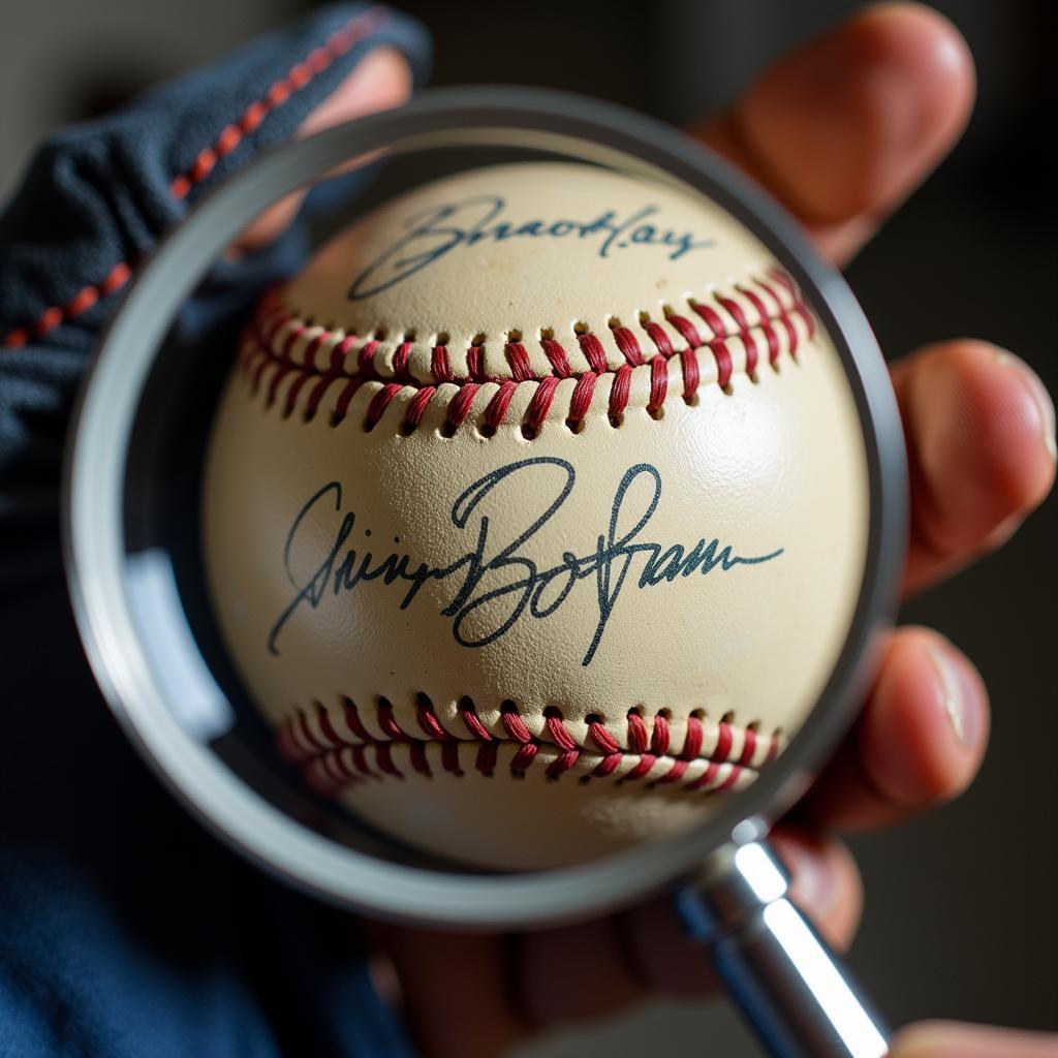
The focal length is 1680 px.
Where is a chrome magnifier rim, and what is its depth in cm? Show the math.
Location: (107, 526)
Endpoints: (311, 888), (597, 100)
Size in the image = √((597 - 311)² + (888 - 100)²) = 838 px
Physical size ≈ 8.3 cm
Depth = focal length × physical size / size in the image = 1680 × 8.3 / 838 = 16.6 cm
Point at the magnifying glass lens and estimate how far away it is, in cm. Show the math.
Location: (535, 515)
Endpoints: (477, 864), (593, 165)
Size in the image = √((593 - 477)² + (864 - 165)²) = 709 px
Physical size ≈ 7.0 cm
Depth = focal length × physical size / size in the image = 1680 × 7.0 / 709 = 16.6 cm
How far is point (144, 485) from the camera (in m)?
0.197
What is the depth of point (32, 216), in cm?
19.4
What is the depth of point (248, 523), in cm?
17.3
